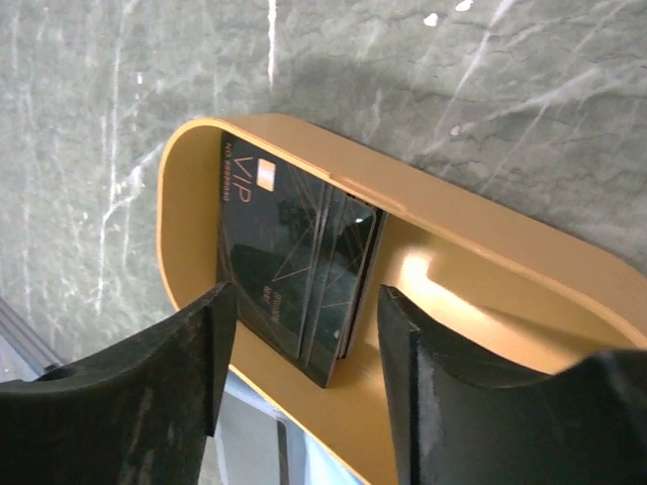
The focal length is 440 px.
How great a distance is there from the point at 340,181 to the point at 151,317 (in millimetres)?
247

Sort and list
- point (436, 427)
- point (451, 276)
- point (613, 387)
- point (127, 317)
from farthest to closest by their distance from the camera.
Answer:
point (127, 317) > point (451, 276) > point (436, 427) > point (613, 387)

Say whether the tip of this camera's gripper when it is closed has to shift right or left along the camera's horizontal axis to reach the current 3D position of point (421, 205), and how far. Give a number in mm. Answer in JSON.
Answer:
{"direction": "right", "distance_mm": 32}

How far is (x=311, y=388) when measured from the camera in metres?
0.186

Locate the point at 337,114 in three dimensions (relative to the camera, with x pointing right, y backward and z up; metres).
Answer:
(0.005, -0.171, 0.050)

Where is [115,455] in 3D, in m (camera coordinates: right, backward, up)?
(-0.032, -0.066, -0.032)

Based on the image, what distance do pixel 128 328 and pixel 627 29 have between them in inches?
14.09

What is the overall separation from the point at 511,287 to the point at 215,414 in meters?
0.102

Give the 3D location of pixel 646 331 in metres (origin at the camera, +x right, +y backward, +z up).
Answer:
(0.067, -0.091, -0.019)

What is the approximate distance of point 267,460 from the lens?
0.815ft

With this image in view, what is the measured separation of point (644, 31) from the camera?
0.108 metres

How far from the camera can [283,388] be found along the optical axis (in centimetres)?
18.4

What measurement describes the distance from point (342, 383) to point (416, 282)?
57 millimetres

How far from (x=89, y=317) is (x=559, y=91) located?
408 millimetres

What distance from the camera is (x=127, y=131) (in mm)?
266

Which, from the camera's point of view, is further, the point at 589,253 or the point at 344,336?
the point at 344,336

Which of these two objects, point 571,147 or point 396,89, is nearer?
point 571,147

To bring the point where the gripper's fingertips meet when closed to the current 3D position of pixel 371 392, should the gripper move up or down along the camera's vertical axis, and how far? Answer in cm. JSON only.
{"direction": "down", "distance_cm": 4.6}

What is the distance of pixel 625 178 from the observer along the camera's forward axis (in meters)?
0.119

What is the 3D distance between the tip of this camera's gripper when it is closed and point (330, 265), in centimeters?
1.8

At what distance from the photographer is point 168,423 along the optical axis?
0.288ft

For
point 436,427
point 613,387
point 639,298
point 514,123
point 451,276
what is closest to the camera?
point 613,387

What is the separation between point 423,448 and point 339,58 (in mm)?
133

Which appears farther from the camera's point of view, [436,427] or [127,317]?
[127,317]

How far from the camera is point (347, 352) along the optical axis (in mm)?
188

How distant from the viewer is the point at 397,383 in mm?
113

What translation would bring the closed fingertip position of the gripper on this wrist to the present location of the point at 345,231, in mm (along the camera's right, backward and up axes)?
(13, -4, 22)
